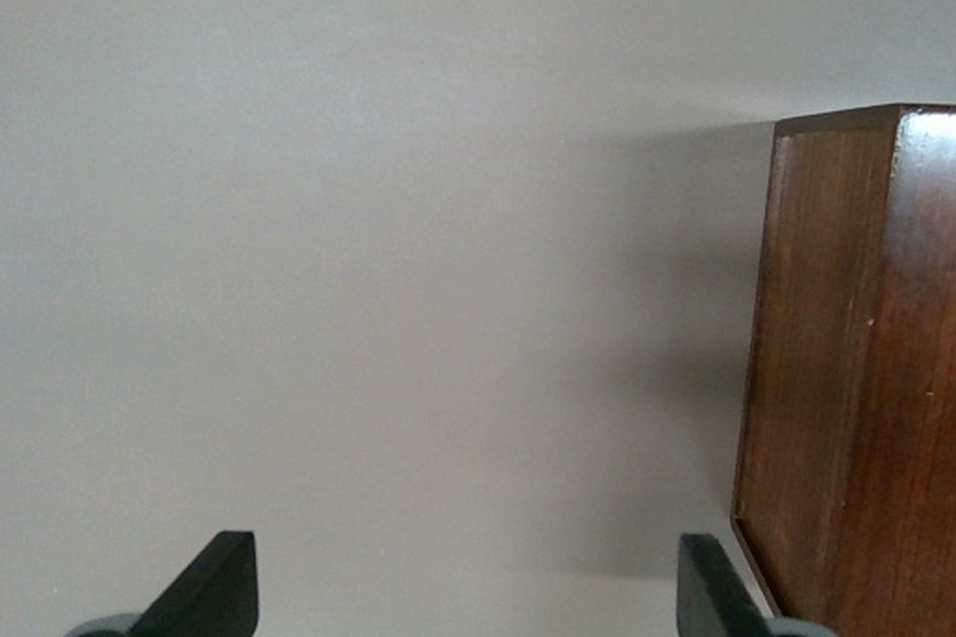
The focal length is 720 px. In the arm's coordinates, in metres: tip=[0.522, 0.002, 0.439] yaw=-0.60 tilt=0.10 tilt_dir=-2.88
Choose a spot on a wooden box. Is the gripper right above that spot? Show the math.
Wooden box: at (916, 506)
Spot straight below the gripper: (533, 288)
Offset right in the image ≈ 0.221 m
Offset up in the image ≈ -0.094 m
Image right, in the arm's axes = (cos(yaw), sin(yaw)) = (cos(-0.60), sin(-0.60)) = (0.825, -0.565)
Image up, in the arm's axes = (-sin(yaw), cos(yaw)) = (0.565, 0.825)
Move = offset right × image right + offset up × image up = 0.221 × (0.825, -0.565) + (-0.094) × (0.565, 0.825) = (0.129, -0.202) m
Target = tip + move = (0.522, 0.002) + (0.129, -0.202) = (0.651, -0.200) m
Length of the move = √(0.129² + (-0.202)²) = 0.240 m
Lined up (within 0.02 m)? 0.240 ≥ 0.02, so no
